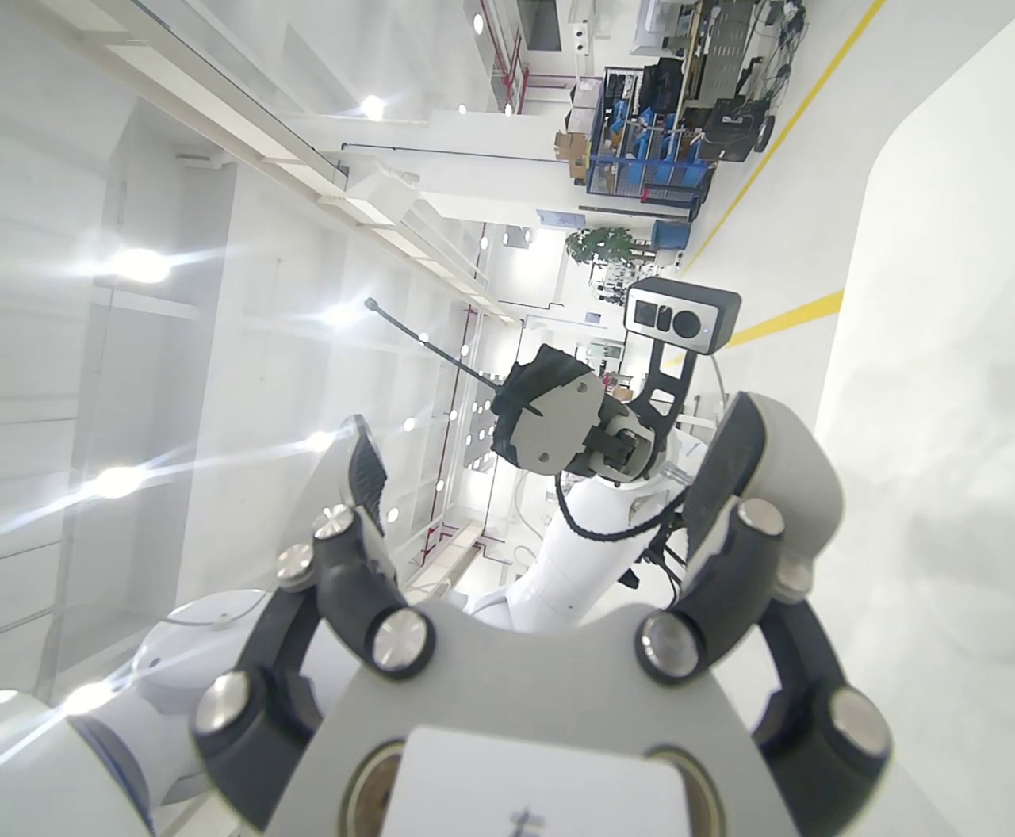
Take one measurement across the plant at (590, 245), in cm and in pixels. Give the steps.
Real size ≈ 108.0 cm
Edge pixels: (566, 245), (634, 245)
Apparent size = 634 − 566 = 68 px
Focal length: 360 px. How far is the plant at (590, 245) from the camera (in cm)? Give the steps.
Depth = focal length × real size ÷ apparent size = 360 × 108.0 ÷ 68 = 571.8 cm
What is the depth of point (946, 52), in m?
1.192
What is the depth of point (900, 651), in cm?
27.3
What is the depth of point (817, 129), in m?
2.028
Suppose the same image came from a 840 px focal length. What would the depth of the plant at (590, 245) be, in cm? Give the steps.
Depth = focal length × real size ÷ apparent size = 840 × 108.0 ÷ 68 = 1334.1 cm
